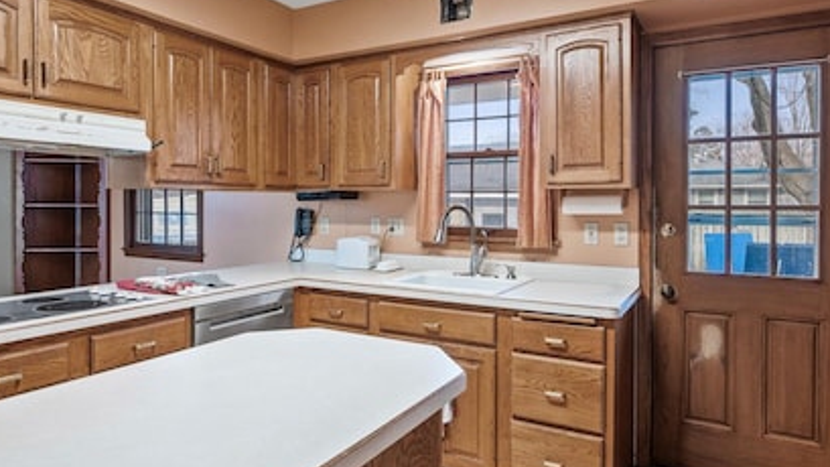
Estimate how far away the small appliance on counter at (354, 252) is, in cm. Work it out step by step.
Endpoints: (335, 252), (380, 252)
True span ≈ 27.1 cm
Span in pixels = 380 − 335 = 45 px
Focal length ≈ 580 px
Distance = focal length × true span ÷ span in pixels = 580 × 27.1 ÷ 45 = 349.3 cm
